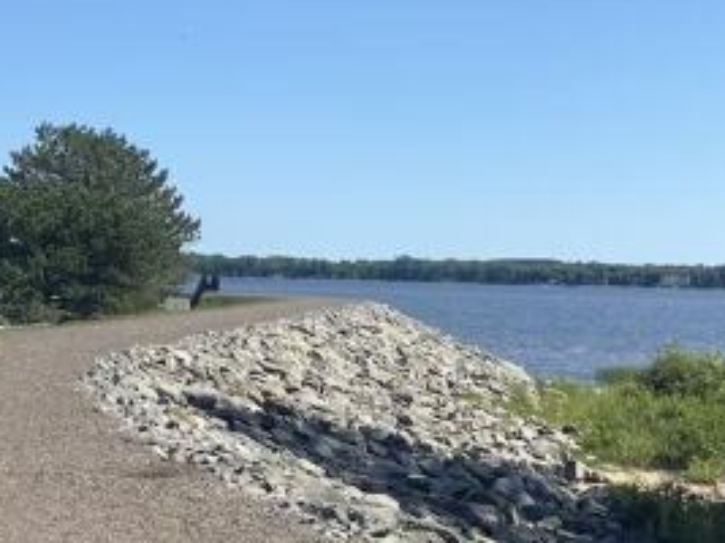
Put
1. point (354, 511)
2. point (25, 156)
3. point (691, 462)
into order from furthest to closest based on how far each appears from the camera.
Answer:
point (25, 156), point (691, 462), point (354, 511)

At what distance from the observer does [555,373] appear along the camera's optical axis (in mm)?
46074

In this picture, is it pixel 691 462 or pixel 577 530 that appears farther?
pixel 691 462

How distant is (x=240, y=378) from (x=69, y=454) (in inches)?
374

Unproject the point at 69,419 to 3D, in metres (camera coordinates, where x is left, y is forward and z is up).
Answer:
(3.20, 15.39, -1.62)

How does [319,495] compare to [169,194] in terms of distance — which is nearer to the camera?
[319,495]

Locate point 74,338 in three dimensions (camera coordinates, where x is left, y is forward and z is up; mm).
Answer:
(5795, 28532, -1357)

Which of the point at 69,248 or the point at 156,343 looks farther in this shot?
the point at 69,248

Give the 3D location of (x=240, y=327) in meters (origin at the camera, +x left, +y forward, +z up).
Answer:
(2.95, 34.11, -1.36)

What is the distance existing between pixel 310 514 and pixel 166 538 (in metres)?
1.54

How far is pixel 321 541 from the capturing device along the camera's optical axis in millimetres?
9899

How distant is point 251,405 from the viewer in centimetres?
1911

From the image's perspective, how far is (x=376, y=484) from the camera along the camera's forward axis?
1489cm

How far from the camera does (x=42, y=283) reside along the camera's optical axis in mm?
44368

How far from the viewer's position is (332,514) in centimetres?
1105

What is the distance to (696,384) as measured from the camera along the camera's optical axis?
33.3 metres

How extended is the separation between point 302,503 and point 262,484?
0.80m

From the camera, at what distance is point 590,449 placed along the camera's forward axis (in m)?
24.7

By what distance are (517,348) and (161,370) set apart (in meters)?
37.7

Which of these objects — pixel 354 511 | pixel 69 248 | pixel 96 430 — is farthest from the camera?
pixel 69 248

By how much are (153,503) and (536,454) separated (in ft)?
40.7

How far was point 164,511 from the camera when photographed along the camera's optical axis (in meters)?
10.6

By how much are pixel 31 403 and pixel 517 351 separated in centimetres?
4113
